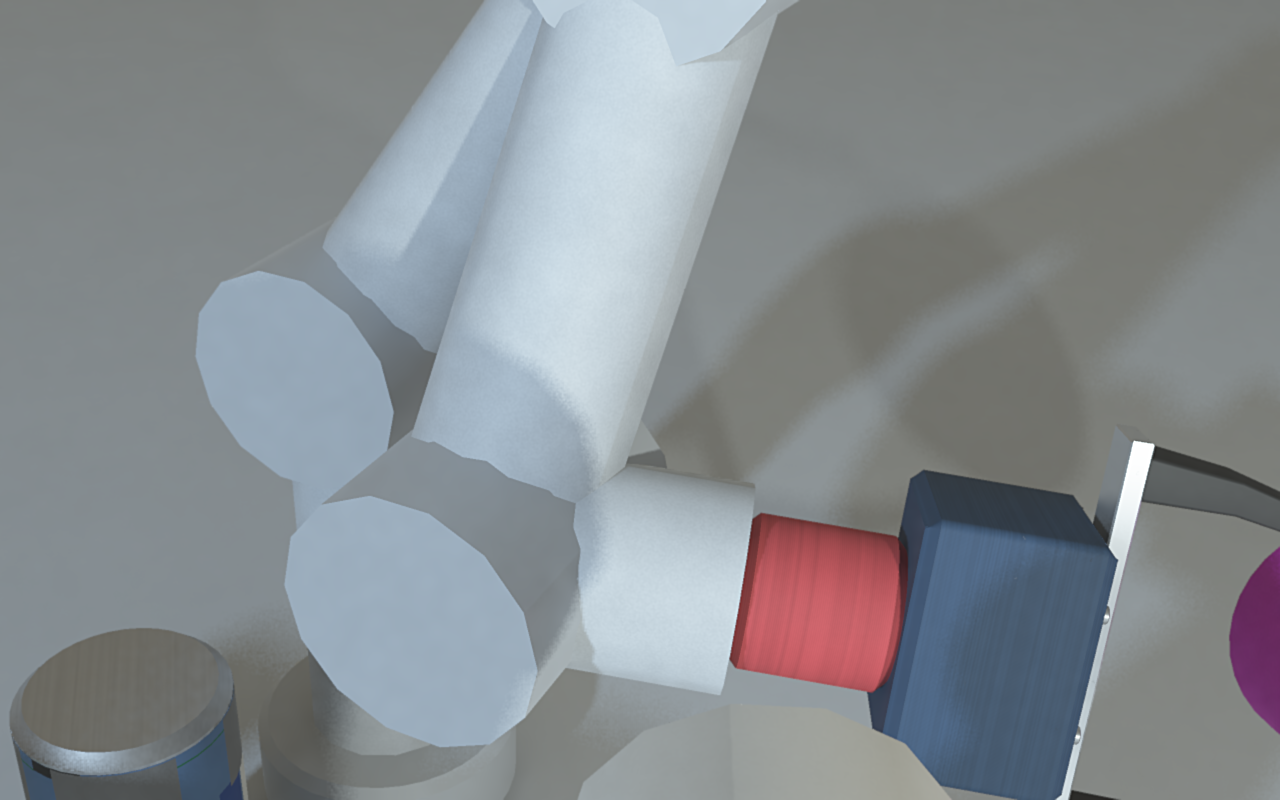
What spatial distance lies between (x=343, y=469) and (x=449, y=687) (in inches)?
4.63

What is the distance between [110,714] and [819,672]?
0.214m

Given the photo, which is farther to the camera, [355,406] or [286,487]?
[286,487]

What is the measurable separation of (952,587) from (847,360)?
55.4 cm

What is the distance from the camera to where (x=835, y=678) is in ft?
1.317

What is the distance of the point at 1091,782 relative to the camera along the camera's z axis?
0.617 m

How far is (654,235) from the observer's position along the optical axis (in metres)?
0.381

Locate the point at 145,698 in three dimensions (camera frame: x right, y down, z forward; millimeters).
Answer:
(-151, 91, 460)

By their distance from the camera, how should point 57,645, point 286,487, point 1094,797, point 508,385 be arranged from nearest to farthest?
point 508,385, point 1094,797, point 57,645, point 286,487

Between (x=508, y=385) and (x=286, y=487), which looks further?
(x=286, y=487)

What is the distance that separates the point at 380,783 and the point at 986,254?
2.212 ft

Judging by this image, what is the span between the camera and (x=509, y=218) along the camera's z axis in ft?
1.259

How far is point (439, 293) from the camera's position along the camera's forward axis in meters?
0.457

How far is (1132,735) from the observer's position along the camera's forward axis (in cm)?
64.3

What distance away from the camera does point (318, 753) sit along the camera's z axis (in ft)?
1.854

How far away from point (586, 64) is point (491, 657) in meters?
0.149

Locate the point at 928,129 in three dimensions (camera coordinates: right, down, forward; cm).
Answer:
(25.0, -23.5, 130.9)

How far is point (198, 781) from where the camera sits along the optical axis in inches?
17.98

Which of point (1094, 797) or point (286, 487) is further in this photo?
point (286, 487)

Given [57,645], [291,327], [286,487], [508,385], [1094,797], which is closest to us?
[508,385]

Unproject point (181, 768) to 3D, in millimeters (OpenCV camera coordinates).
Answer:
(-137, 110, 449)

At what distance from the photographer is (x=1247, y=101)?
4.630 ft

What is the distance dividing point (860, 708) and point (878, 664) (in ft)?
0.874
